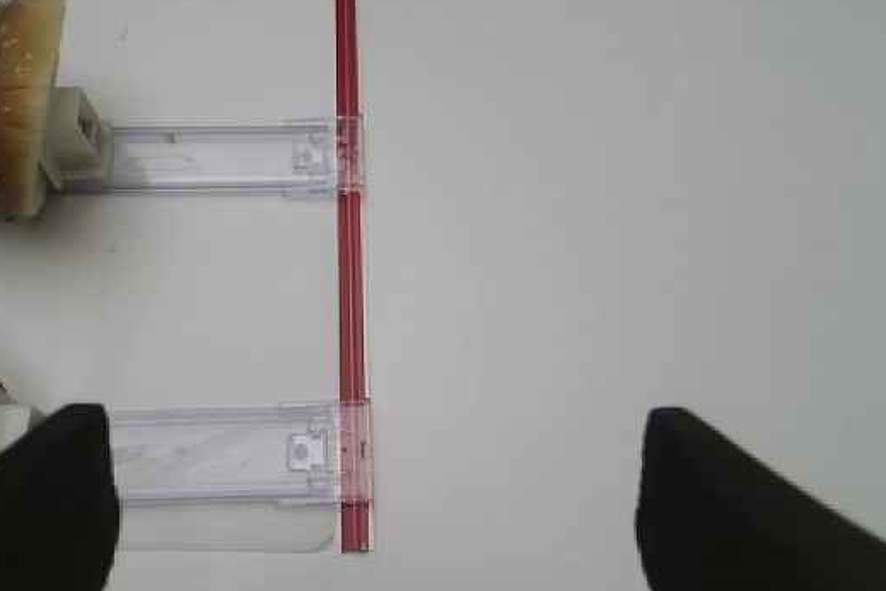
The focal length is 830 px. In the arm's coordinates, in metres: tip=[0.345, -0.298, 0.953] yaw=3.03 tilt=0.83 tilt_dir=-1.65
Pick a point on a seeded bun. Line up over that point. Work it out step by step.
Seeded bun: at (11, 79)
Spot straight below the gripper: (389, 580)
Gap right in the picture: about -0.133 m
Gap up in the picture: about 0.157 m
Picture right, in the arm's axes = (cos(yaw), sin(yaw)) = (cos(3.03), sin(3.03)) = (-0.994, 0.111)
Picture up, in the arm's axes = (-sin(yaw), cos(yaw)) = (-0.111, -0.994)
Move = gap right * picture right + gap up * picture up = -0.133 * (-0.994, 0.111) + 0.157 * (-0.111, -0.994) = (0.115, -0.171) m
Goal = tip + move = (0.345, -0.298) + (0.115, -0.171) = (0.460, -0.469) m
Length of the move = sqrt(0.115^2 + (-0.171)^2) = 0.206 m
Lined up before moving (within 0.02 m)? 0.206 >= 0.02, so no
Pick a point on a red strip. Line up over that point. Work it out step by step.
Red strip: at (349, 108)
Spot straight below the gripper: (389, 580)
Gap right in the picture: about -0.020 m
Gap up in the picture: about 0.206 m
Picture right, in the arm's axes = (cos(yaw), sin(yaw)) = (cos(3.03), sin(3.03)) = (-0.994, 0.111)
Picture up, in the arm's axes = (-sin(yaw), cos(yaw)) = (-0.111, -0.994)
Move = gap right * picture right + gap up * picture up = -0.020 * (-0.994, 0.111) + 0.206 * (-0.111, -0.994) = (-0.003, -0.207) m
Goal = tip + move = (0.345, -0.298) + (-0.003, -0.207) = (0.342, -0.505) m
Length of the move = sqrt((-0.003)^2 + (-0.207)^2) = 0.207 m
Lined up before moving (within 0.02 m)? 0.207 >= 0.02, so no
